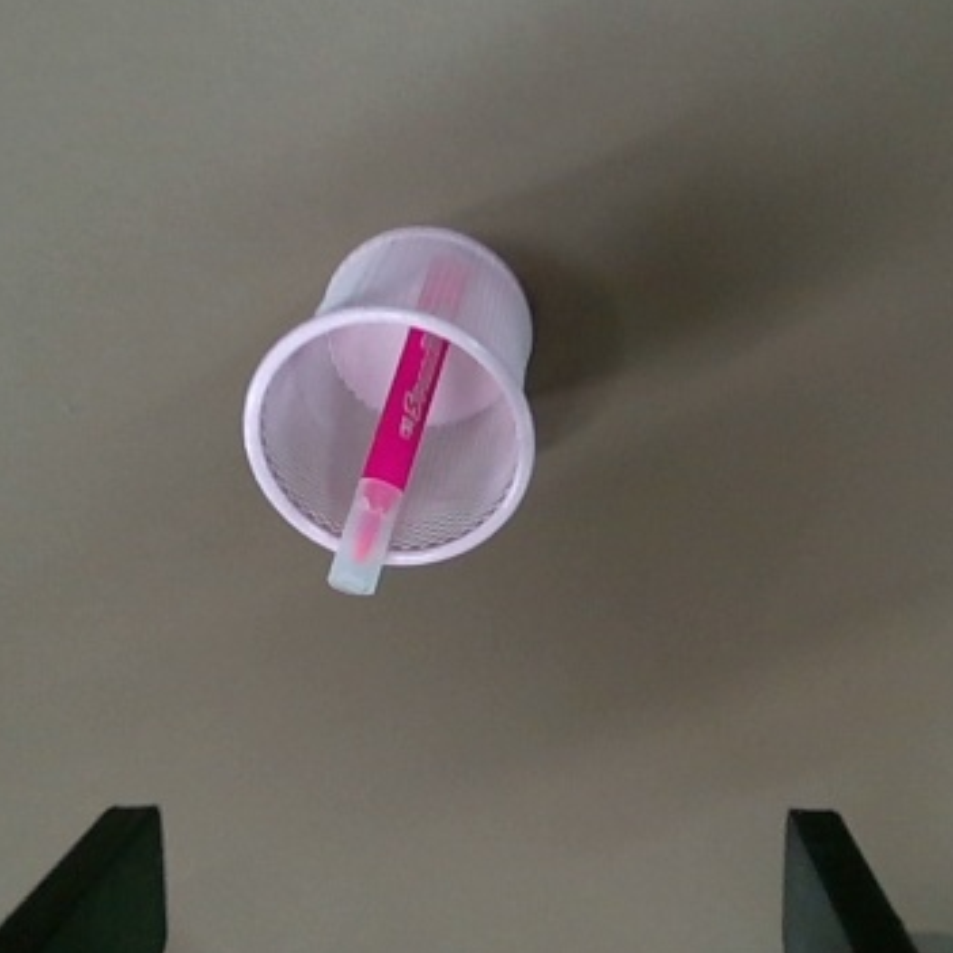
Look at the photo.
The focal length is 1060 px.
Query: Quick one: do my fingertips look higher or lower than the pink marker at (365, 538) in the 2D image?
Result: lower
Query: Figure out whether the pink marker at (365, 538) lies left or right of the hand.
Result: left
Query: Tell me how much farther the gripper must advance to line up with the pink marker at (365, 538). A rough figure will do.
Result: about 145 mm
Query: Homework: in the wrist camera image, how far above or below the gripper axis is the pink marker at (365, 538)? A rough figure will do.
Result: up 19 mm
